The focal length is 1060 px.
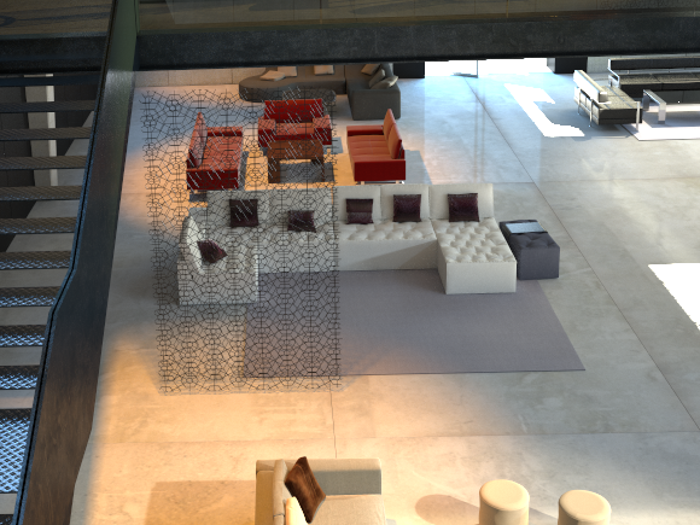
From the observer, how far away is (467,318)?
1280 cm

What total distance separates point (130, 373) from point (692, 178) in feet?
32.2

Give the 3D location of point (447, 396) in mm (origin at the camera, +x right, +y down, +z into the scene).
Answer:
(974, 1340, 11246)

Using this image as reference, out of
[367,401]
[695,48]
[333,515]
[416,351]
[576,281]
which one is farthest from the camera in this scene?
[576,281]

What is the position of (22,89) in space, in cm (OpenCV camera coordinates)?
(-492, -257, 1542)

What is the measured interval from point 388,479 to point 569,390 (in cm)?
245

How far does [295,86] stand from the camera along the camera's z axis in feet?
71.2

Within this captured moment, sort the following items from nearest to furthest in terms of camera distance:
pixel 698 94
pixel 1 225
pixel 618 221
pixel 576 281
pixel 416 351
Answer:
pixel 1 225, pixel 416 351, pixel 576 281, pixel 618 221, pixel 698 94

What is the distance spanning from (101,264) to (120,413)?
11.6ft

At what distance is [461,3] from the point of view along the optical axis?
13.8 metres

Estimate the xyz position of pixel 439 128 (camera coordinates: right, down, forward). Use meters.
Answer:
(1.66, -2.48, 19.65)

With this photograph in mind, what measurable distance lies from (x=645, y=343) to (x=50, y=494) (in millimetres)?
7930

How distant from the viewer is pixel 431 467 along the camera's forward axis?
1014 cm

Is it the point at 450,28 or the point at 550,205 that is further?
the point at 550,205

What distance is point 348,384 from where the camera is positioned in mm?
11447

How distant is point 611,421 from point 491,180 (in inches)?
269

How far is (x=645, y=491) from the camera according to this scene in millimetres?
9866

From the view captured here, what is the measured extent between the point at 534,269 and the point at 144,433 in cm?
554

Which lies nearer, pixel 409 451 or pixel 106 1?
pixel 409 451

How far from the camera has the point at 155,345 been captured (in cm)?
1218

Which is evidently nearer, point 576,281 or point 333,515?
point 333,515

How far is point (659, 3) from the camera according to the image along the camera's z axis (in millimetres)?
11959

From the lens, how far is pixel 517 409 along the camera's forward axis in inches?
435
